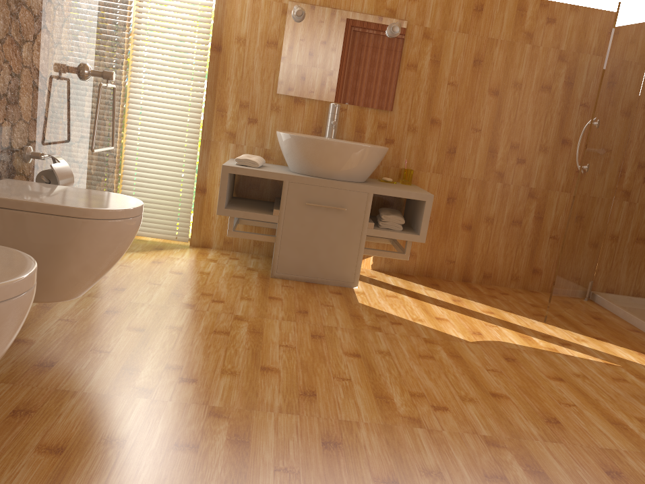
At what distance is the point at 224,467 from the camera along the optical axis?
1.48 meters

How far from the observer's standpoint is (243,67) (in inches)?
138

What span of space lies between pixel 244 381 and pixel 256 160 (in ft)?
5.13

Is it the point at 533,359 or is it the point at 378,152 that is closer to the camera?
the point at 533,359

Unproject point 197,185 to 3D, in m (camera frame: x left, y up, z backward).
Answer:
(0.76, 0.34, -3.62)

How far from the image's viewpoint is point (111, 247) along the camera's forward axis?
6.18 feet

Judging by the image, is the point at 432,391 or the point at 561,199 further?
the point at 561,199

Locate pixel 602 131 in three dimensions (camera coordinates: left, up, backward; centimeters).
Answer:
(-144, 57, -309)

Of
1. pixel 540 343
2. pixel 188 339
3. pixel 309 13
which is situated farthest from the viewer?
pixel 309 13

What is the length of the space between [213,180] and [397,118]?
1175 millimetres

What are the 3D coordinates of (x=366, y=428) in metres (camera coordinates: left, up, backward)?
(-0.13, -0.56, -1.78)

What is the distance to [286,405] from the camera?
6.05ft

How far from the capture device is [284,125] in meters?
3.58

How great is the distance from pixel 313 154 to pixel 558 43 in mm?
1679

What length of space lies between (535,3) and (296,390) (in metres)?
2.79

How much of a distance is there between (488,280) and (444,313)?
89cm

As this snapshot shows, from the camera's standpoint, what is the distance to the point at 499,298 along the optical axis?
354 cm

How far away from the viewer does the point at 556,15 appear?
3.53 m

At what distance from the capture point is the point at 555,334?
2997 mm

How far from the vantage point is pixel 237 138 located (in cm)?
358

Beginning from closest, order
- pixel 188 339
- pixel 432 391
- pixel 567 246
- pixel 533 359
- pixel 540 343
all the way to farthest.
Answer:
1. pixel 432 391
2. pixel 188 339
3. pixel 533 359
4. pixel 540 343
5. pixel 567 246

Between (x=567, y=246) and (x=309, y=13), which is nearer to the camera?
(x=567, y=246)

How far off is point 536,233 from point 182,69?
2423 mm
